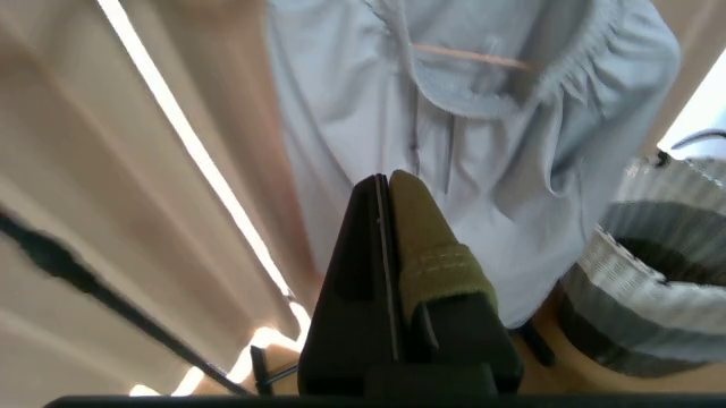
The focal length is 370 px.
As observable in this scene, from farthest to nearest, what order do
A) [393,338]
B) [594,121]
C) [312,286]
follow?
[312,286] > [594,121] > [393,338]

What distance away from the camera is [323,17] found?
0.405 metres

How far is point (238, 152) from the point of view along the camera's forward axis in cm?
59.6

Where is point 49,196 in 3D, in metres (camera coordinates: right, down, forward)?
(-0.430, -0.011, 0.524)

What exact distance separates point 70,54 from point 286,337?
90.8cm

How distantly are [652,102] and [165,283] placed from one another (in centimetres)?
83.0

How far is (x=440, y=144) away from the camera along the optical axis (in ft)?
1.523

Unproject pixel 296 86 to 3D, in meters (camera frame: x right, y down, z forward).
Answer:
(-0.079, -0.152, 0.486)

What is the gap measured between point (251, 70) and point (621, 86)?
1.546 ft

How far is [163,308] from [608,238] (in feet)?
3.017

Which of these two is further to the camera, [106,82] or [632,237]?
[632,237]

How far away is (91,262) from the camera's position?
61.4cm

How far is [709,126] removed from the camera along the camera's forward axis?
2.791 ft

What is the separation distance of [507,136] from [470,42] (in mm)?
109

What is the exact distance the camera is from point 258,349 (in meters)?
1.147

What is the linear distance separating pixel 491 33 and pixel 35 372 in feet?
3.749

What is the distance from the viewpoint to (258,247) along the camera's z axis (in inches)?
30.37

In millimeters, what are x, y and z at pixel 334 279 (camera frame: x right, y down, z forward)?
(-6, 18, 89)

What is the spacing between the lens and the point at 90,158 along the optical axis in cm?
55.6

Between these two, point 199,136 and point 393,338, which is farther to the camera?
point 199,136

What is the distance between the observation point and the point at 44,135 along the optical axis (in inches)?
19.46

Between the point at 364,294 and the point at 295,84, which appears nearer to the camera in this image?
the point at 364,294

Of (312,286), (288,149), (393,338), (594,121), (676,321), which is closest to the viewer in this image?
(393,338)
